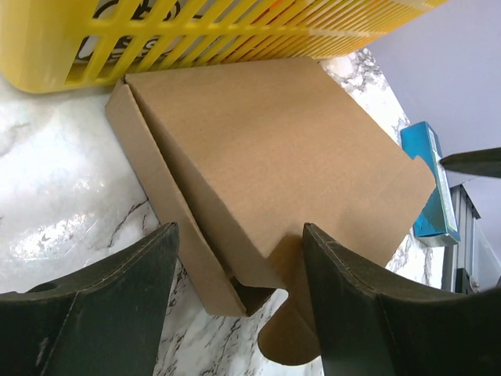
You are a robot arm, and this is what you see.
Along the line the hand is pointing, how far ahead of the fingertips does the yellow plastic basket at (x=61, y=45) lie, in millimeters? 31 millimeters forward.
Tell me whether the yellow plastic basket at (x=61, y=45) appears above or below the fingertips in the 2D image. The yellow plastic basket at (x=61, y=45) appears above the fingertips in the 2D image.
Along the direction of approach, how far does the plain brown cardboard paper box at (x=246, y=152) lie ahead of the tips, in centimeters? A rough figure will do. 4 centimeters in the pointing direction.
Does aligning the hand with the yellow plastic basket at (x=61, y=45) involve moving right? no
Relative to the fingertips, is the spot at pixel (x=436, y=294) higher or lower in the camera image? The spot at pixel (x=436, y=294) is lower in the camera image.
